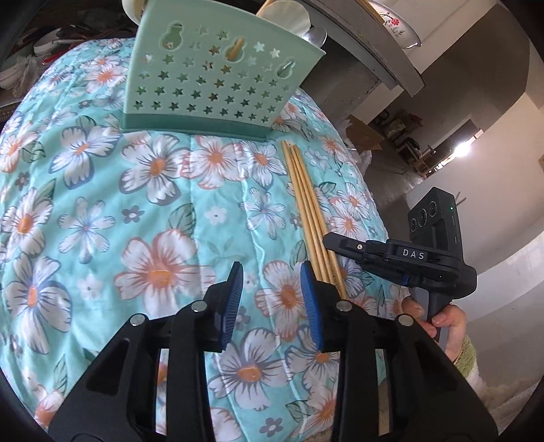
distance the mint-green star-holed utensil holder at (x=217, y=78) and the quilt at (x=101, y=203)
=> 151 millimeters
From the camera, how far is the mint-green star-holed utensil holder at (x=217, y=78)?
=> 163 millimeters
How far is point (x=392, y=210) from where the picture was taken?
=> 1896 millimeters
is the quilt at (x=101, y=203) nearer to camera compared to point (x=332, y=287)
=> nope
